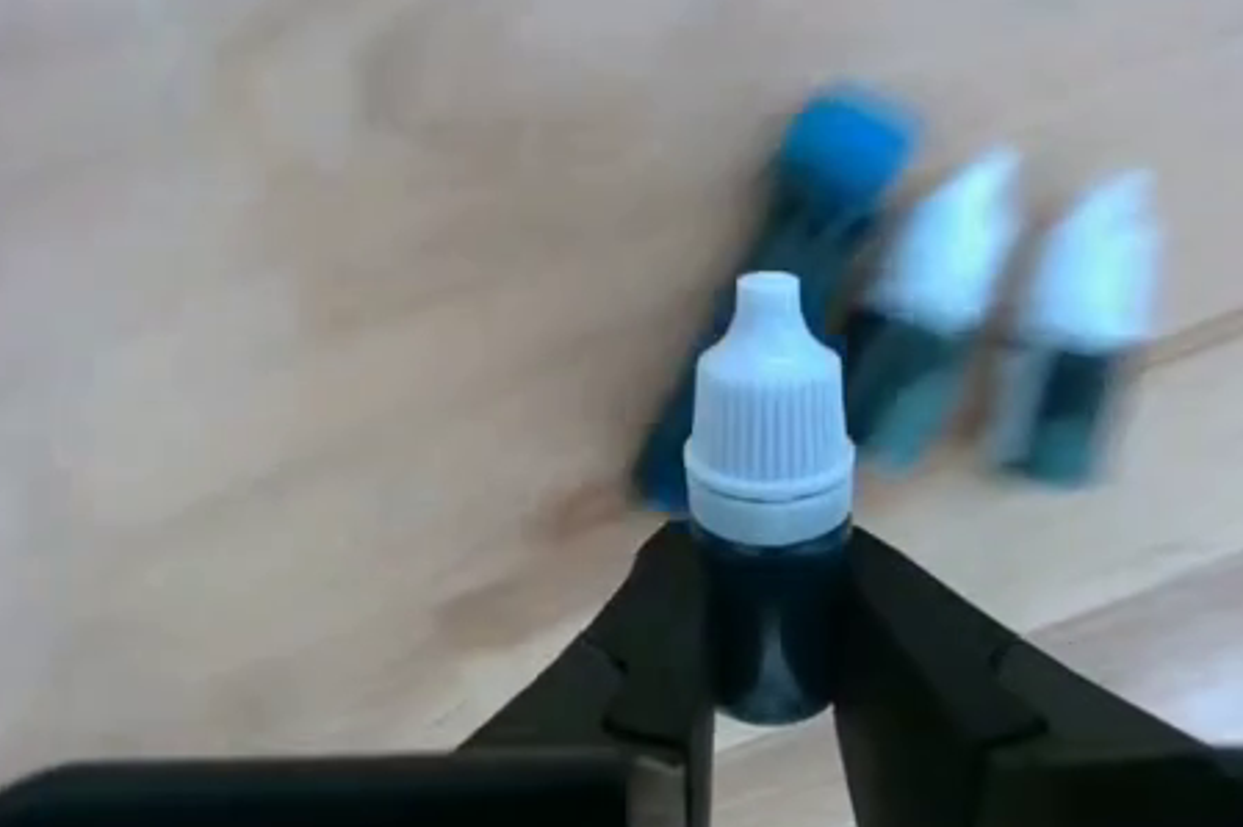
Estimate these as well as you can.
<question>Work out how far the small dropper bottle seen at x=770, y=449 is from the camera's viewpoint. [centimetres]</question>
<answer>8.5 centimetres</answer>
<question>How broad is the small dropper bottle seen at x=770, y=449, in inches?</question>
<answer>0.6 inches</answer>
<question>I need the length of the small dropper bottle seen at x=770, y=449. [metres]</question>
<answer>0.046 metres</answer>
